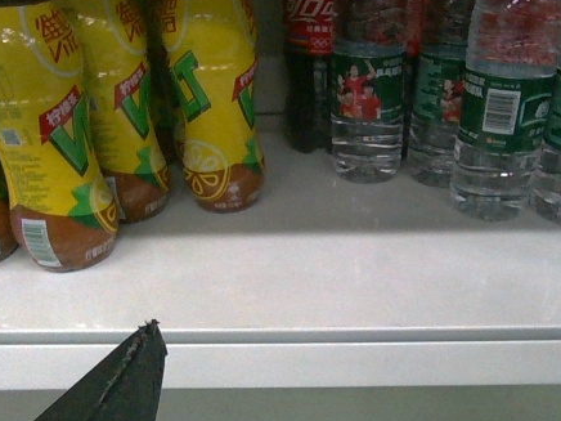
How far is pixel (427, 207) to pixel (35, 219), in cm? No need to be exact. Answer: Around 29 cm
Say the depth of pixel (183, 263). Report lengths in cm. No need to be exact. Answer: Around 37 cm
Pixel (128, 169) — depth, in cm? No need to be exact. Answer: Around 40 cm
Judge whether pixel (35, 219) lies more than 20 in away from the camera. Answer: No
